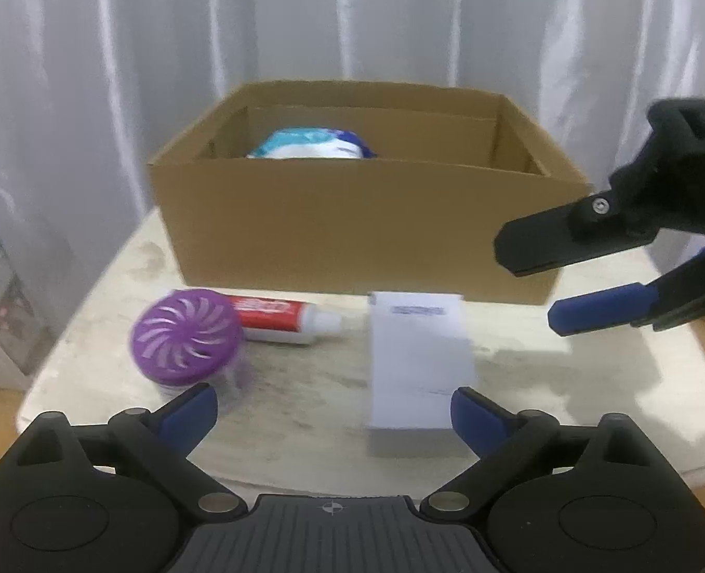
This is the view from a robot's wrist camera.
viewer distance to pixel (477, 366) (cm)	25
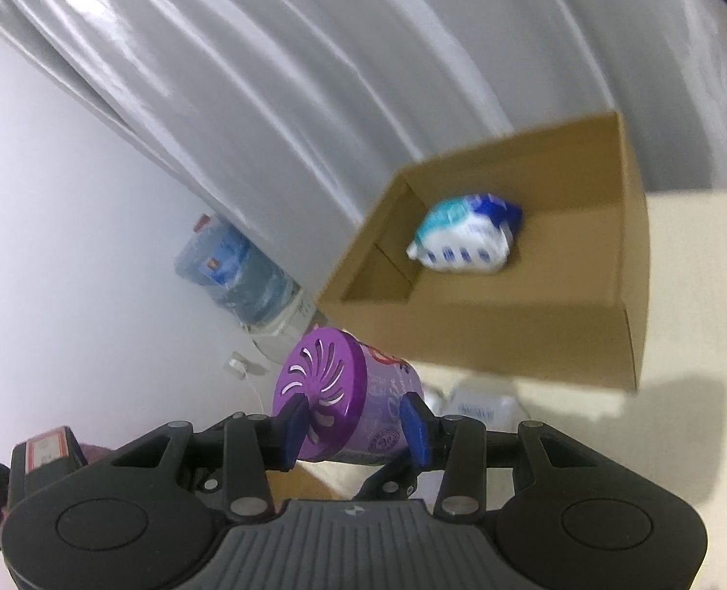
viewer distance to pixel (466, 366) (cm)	29
